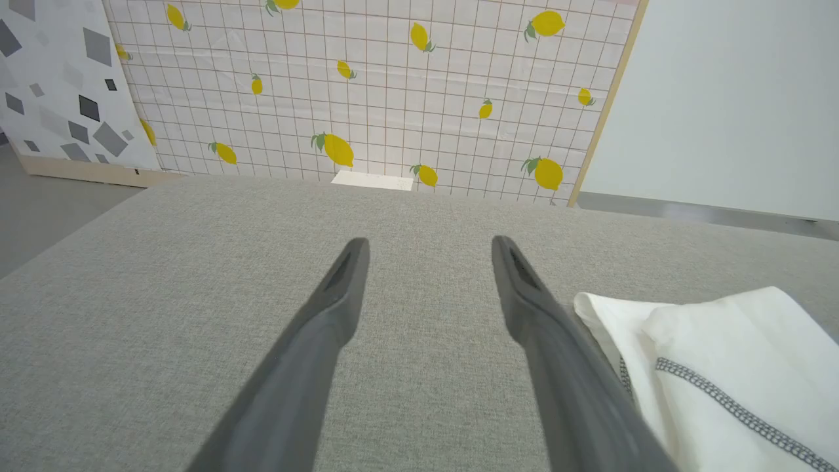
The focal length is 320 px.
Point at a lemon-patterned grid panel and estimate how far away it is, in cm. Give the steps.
Location: (393, 92)
Opposite edges: (134, 102), (611, 102)
Size in the image = 611 - 134 = 477 px
True size ~ 129.2 cm
Depth = focal length * true size / size in the image = 320 * 129.2 / 477 = 86.7 cm
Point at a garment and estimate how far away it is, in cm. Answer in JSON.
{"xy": [721, 373], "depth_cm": 20.7}
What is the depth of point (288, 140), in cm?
92.0
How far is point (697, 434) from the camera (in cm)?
17.6
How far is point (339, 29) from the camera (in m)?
0.753
